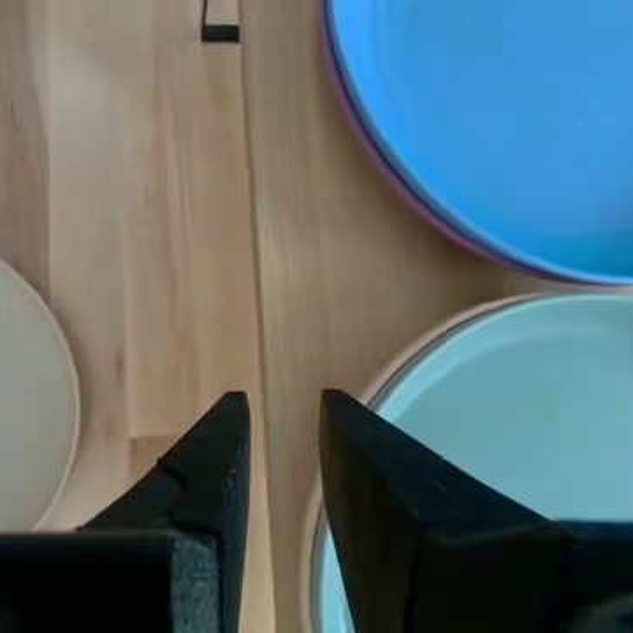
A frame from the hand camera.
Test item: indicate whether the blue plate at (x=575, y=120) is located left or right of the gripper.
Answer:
right
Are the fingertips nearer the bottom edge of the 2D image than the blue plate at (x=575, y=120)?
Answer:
yes
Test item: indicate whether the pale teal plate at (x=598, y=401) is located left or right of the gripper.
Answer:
right
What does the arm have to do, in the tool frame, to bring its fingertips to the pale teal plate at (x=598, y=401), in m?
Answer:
right 0.118, down 0.042, forward 0.081
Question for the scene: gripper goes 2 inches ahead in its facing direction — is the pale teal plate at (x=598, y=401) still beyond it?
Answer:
yes
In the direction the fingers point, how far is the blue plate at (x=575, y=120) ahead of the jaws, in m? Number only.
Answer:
0.128
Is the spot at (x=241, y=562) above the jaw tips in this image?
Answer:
no
